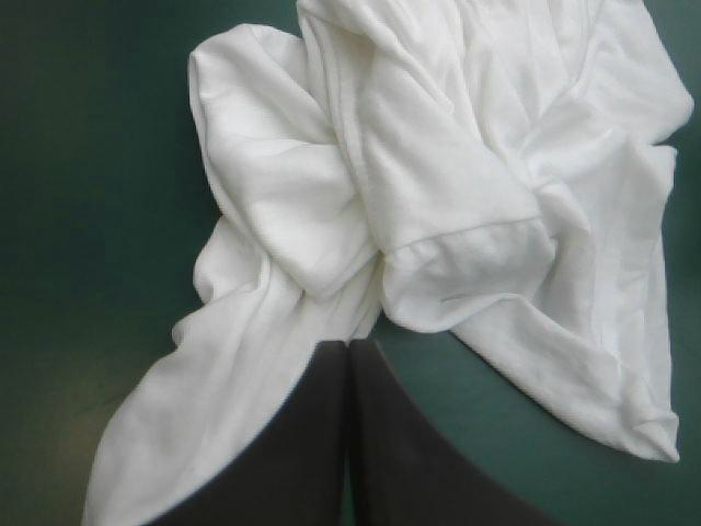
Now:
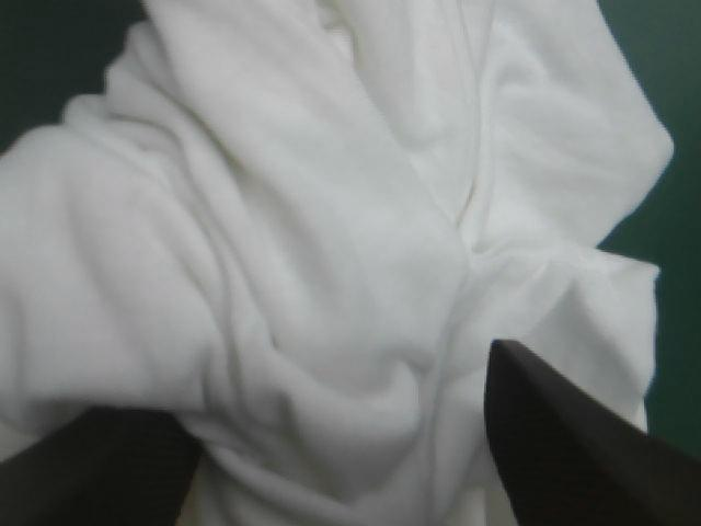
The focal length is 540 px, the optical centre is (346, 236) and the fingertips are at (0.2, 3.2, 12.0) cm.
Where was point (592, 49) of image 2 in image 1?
[650, 44]
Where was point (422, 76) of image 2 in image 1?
out of view
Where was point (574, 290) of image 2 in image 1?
[628, 144]
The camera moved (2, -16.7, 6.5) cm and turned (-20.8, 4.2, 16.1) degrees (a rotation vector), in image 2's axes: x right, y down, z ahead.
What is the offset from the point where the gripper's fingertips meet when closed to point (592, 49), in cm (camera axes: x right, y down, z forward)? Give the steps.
Same point in image 1: (650, 44)
Lens distortion: small
With the camera's turn undone = (650, 44) rotated by (20.8, -4.2, -16.1) degrees = (562, -306)
Shift in y = -306 − 49 = -355 px
Pixels from centre = -306 − 236 = -542 px
Depth = (focal length × move down − pixels from centre × move ahead) / shift = (540 × (-16.7) − (-542) × 6.5) / (-355) = (-9018 − (-3523)) / (-355) = -5495 / (-355) = 15.5 cm
Right of the camera = (x − centre x) × depth / focal length = (592 − 346) × 15.5 / 540 = 7.1 cm
Down from the camera = (y − centre y) × depth / focal length = (49 − 236) × 15.5 / 540 = -5.4 cm
Offset = (right, down, depth) − fingertips = (7.1, -5.4, 15.5) − (0.2, 3.2, 12.0) = (6.9, -8.6, 3.5) cm
Between the fingers? no
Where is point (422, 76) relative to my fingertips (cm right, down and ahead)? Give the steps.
Same point in image 1: out of view, so can't triangulate
Estimated depth ≈ 12.4 cm
Right of the camera = (x − centre x) × depth / focal length = (422 − 346) × 12.4 / 540 = 1.7 cm
Down from the camera = (y − centre y) × depth / focal length = (76 − 236) × 12.4 / 540 = -3.7 cm
Offset = (right, down, depth) − fingertips = (1.7, -3.7, 12.4) − (0.2, 3.2, 12.0) = (1.5, -6.9, 0.4) cm
Between the fingers? no
